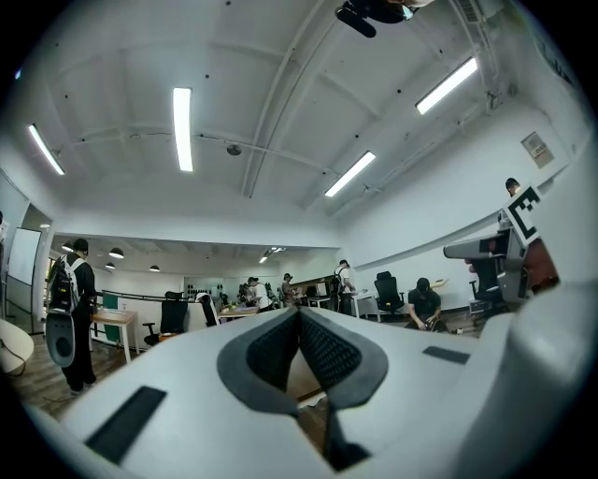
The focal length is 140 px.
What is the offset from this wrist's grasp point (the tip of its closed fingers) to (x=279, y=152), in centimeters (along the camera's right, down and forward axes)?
(-29.2, -135.4, 181.5)

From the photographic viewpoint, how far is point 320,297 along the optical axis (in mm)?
4106

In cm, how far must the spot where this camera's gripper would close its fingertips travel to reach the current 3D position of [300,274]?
607.8

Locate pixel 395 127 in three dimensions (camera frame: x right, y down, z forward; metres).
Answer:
(1.770, -2.035, 1.866)

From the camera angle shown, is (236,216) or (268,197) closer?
(236,216)

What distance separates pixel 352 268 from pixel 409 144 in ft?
11.578

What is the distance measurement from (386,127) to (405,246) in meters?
2.469

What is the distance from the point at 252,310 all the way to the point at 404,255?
3.680 meters

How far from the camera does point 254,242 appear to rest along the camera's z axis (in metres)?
3.058

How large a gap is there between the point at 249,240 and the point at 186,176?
2.126m

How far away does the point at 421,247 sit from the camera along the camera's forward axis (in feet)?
8.128

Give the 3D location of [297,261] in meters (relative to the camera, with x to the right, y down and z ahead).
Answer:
(-0.047, 0.987, 6.133)

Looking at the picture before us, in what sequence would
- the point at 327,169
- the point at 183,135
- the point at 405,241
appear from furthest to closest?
the point at 405,241, the point at 327,169, the point at 183,135

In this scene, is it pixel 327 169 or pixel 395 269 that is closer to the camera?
pixel 327 169

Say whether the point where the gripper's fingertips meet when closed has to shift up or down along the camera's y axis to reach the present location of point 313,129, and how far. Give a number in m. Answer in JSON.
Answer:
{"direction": "up", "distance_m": 1.939}

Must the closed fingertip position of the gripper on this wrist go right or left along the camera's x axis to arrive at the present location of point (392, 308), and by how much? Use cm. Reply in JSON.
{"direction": "right", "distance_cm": 192.9}

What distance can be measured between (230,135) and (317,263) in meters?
5.670

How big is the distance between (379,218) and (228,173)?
3774 mm

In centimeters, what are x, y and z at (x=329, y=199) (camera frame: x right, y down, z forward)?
(87.9, -112.9, 390.9)

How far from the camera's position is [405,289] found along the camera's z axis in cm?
274.4

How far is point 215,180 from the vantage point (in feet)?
9.372

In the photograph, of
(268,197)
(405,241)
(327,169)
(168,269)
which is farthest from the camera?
(168,269)

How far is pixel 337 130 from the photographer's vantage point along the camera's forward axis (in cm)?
207.6

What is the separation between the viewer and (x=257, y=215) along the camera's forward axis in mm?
3307

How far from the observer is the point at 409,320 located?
2.245 m

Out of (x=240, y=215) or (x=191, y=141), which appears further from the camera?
(x=240, y=215)

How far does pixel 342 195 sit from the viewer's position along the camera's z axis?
3.767m
